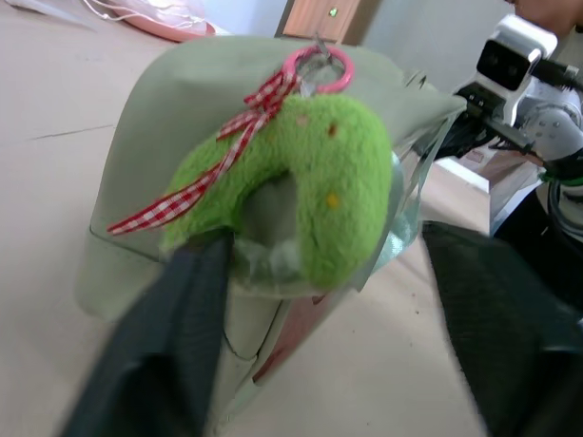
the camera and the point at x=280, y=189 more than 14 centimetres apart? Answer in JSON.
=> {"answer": false}
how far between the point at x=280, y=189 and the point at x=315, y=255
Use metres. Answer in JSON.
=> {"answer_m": 0.022}
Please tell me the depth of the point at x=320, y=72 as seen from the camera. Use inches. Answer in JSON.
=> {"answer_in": 4.9}
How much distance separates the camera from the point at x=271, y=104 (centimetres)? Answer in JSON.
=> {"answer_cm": 9.8}
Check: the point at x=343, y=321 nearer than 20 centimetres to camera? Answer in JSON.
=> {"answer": false}
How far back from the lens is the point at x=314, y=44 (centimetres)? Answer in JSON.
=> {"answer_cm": 12.6}
